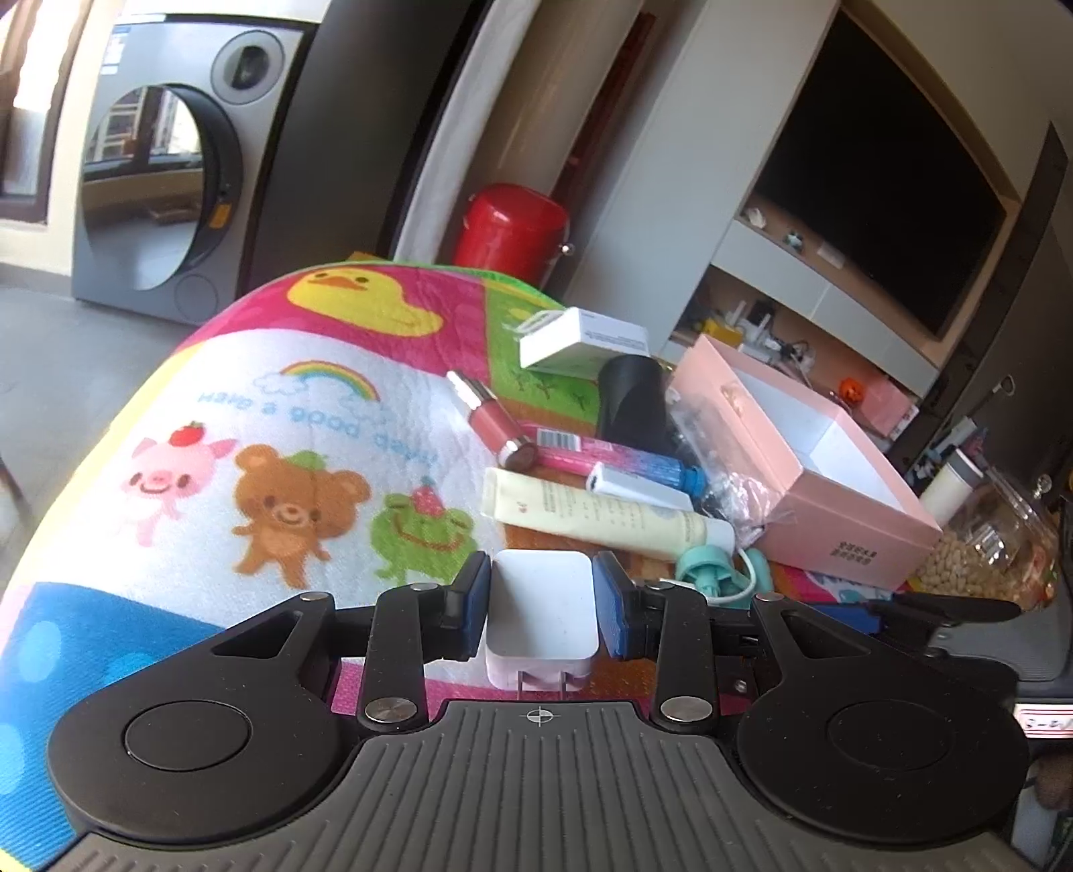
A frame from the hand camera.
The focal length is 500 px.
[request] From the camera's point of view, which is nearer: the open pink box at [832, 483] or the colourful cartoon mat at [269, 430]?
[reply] the colourful cartoon mat
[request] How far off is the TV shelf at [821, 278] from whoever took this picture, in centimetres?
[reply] 176.1 cm
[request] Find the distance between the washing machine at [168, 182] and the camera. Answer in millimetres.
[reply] 796 mm
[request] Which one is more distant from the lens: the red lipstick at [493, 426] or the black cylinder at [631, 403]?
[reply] the black cylinder
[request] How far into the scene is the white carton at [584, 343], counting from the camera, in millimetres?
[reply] 315 mm
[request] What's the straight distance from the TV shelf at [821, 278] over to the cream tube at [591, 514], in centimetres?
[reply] 204.0 cm
